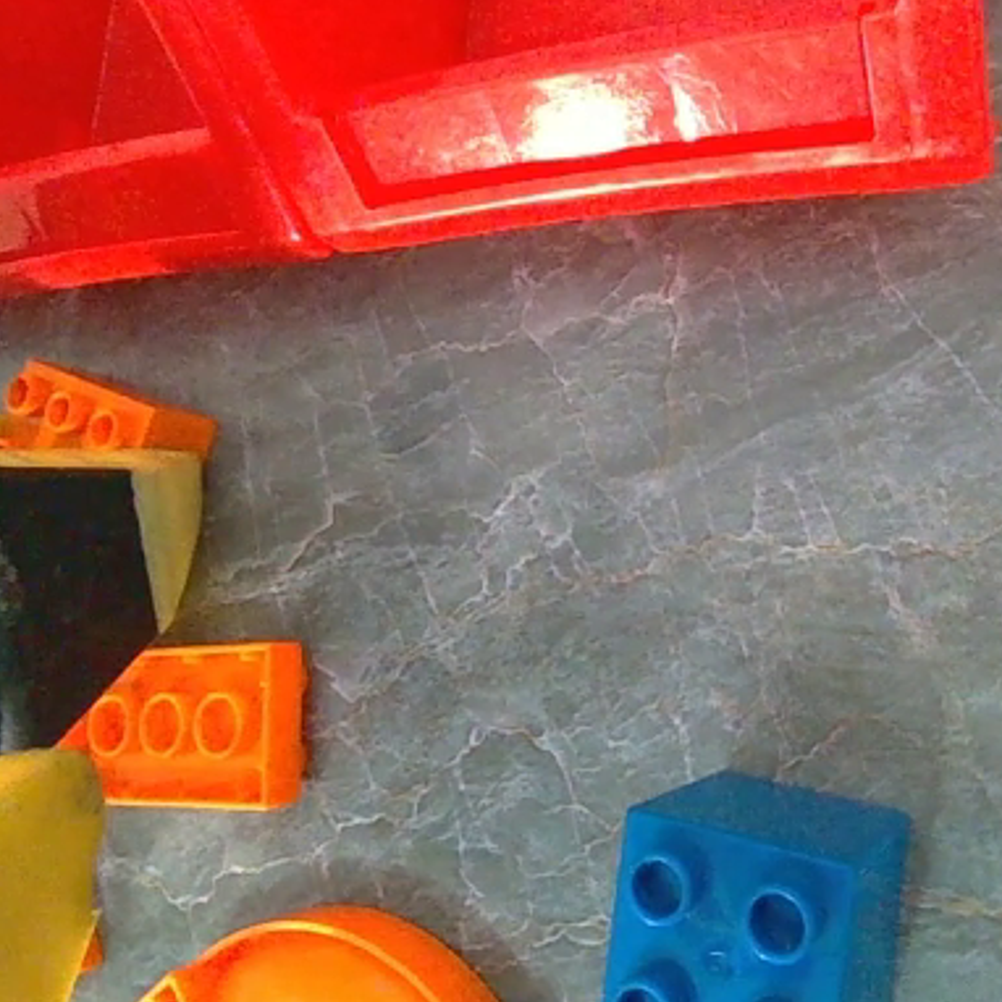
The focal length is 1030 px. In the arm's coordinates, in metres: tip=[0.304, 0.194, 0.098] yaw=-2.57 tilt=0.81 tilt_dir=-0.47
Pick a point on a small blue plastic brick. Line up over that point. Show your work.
Small blue plastic brick: at (759, 890)
Spot straight below the gripper: (857, 733)
Gap right in the image: about -0.002 m
Gap up in the image: about -0.016 m
Image right, in the arm's axes = (cos(yaw), sin(yaw)) = (cos(-2.57), sin(-2.57)) = (-0.841, -0.541)
Image up, in the arm's axes = (-sin(yaw), cos(yaw)) = (0.541, -0.841)
Move = gap right * image right + gap up * image up = -0.002 * (-0.841, -0.541) + (-0.016) * (0.541, -0.841) = (-0.007, 0.015) m
Goal = tip + move = (0.304, 0.194) + (-0.007, 0.015) = (0.297, 0.209) m
Distance to move = sqrt((-0.007)^2 + 0.015^2) = 0.017 m
Lined up before moving (within 0.02 m)? 0.017 < 0.02, so yes
